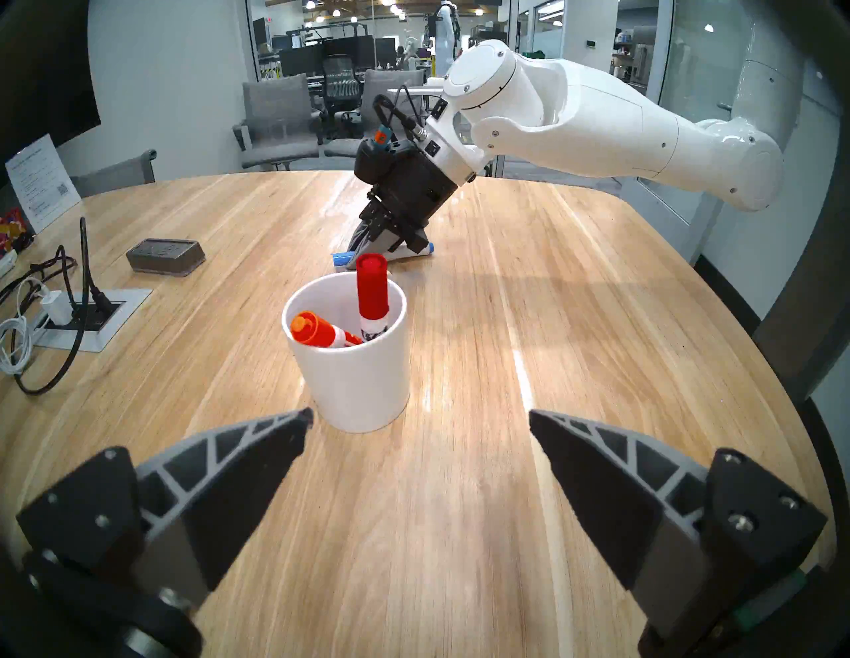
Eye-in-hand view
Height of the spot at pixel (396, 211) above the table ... 8.8 cm.
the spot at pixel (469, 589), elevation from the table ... 0.0 cm.
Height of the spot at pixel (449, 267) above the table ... 0.0 cm.
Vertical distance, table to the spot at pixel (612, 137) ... 17.9 cm.
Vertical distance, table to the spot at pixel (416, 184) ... 11.5 cm.
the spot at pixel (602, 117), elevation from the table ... 19.5 cm.
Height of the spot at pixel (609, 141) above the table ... 17.6 cm.
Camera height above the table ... 23.2 cm.
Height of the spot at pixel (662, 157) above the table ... 16.7 cm.
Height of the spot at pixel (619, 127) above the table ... 18.8 cm.
